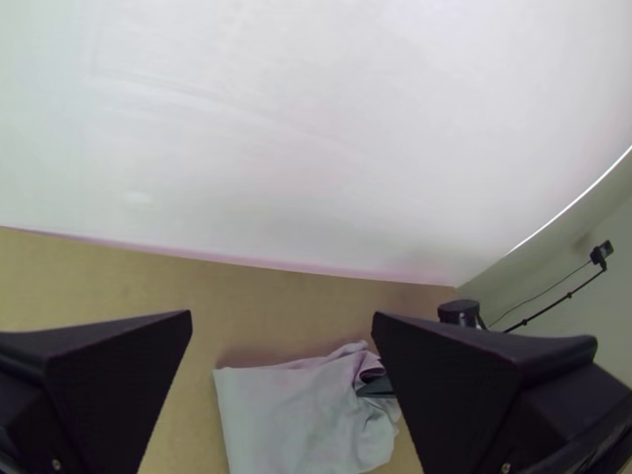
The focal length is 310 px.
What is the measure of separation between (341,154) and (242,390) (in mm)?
343

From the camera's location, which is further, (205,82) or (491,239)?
(491,239)

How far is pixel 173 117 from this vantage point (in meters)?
0.27

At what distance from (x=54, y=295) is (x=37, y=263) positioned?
0.185ft

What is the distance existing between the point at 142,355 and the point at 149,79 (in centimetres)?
26.7

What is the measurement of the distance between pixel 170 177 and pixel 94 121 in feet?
0.40

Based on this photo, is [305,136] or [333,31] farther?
[305,136]

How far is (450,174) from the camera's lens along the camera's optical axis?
482 mm

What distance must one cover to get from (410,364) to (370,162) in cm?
36.2

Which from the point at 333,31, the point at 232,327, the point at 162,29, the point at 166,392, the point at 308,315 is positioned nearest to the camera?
the point at 166,392

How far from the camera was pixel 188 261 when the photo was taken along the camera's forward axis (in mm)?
440

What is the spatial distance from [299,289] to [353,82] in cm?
36.6

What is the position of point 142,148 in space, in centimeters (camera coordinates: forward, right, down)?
(28.7, -18.9, -10.0)

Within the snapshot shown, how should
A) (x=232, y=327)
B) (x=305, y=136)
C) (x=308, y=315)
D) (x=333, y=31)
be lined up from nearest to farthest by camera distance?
(x=333, y=31), (x=305, y=136), (x=232, y=327), (x=308, y=315)

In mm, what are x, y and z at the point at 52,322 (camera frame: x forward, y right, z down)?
(262, -327, 109)

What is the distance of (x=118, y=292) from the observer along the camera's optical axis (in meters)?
0.35

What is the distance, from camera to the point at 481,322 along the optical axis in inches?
17.01

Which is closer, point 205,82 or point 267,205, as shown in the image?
point 205,82

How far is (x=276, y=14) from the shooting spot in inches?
8.46

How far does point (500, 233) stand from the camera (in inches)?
31.43

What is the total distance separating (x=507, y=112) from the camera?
0.38m

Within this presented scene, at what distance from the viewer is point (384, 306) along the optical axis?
655mm

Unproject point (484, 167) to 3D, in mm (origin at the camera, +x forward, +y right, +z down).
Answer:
(489, 315, -128)
